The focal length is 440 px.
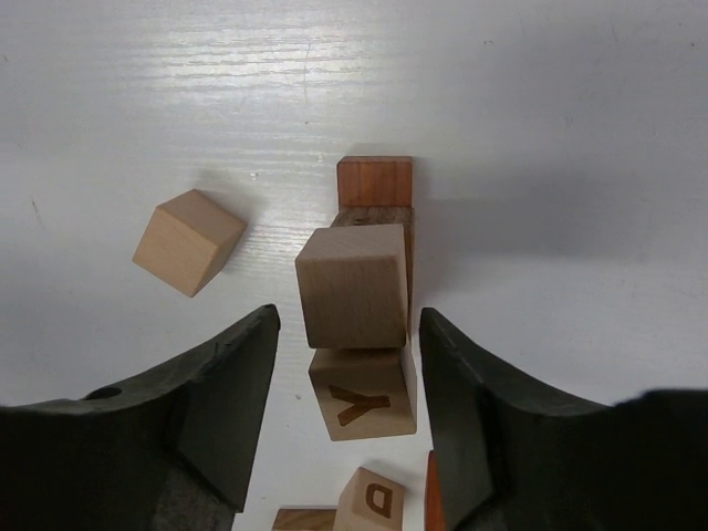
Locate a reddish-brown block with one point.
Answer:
(374, 180)

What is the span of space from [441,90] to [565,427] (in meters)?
0.151

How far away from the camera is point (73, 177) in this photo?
0.203 metres

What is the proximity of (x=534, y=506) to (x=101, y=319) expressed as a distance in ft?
0.793

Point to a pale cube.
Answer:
[352, 287]

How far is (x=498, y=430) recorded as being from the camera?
0.062 metres

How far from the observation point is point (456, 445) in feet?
0.298

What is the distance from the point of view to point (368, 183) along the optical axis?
0.566 feet

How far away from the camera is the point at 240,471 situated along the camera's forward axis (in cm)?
10.9

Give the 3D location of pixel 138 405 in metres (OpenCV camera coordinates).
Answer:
(-0.035, 0.022, 0.067)

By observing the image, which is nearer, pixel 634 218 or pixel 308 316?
pixel 308 316

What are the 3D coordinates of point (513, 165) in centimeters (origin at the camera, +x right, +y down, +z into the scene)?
(6.1, -4.0, 17.6)

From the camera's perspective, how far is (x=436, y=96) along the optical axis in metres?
0.170

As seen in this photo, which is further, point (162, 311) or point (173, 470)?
point (162, 311)

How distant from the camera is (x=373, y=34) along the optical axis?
0.164 meters

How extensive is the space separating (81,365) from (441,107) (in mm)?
242

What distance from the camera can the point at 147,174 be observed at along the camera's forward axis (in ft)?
0.648

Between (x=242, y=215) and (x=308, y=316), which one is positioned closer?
(x=308, y=316)

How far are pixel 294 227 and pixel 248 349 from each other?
0.093 meters
